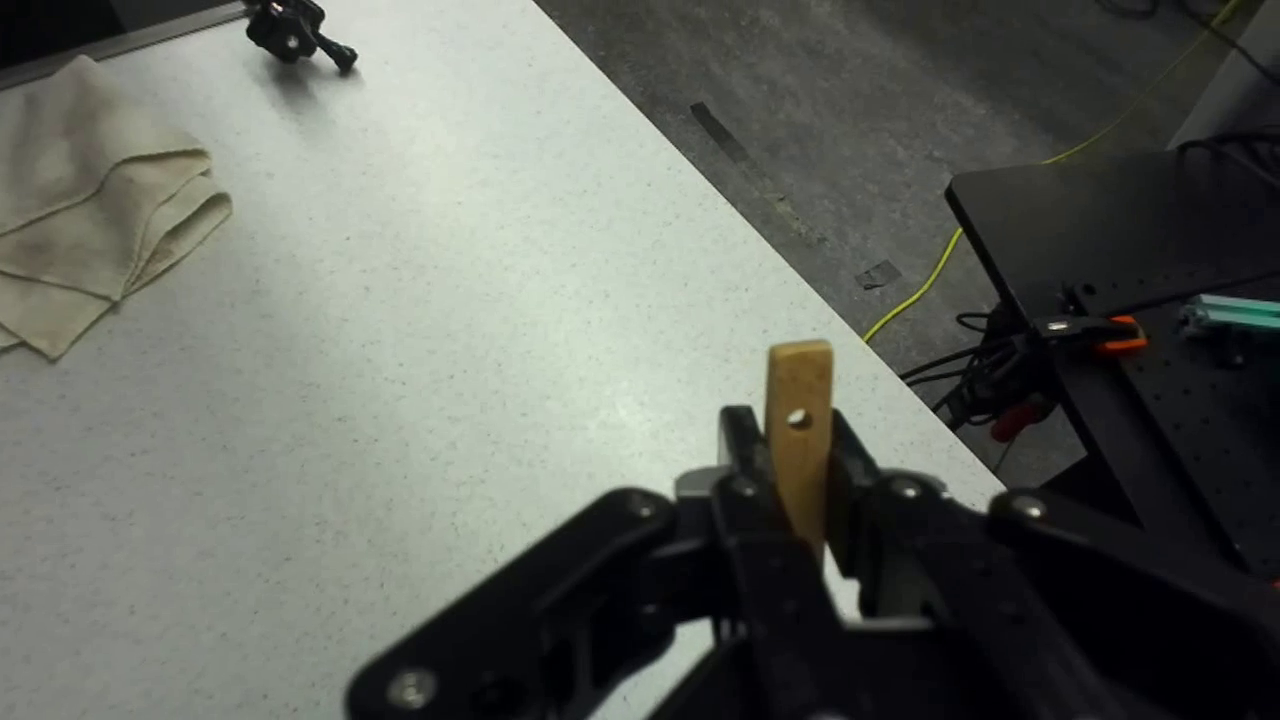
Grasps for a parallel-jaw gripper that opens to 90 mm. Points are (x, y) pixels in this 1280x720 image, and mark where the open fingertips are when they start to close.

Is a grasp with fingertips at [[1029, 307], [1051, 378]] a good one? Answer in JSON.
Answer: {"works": true}

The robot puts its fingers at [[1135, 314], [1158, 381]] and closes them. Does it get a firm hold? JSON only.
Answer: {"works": false, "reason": "slips"}

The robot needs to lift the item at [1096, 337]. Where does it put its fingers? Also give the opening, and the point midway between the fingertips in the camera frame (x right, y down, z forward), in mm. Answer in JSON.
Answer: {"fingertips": [[1051, 312], [1074, 373]], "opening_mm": 57, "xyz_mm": [328, -15, 575]}

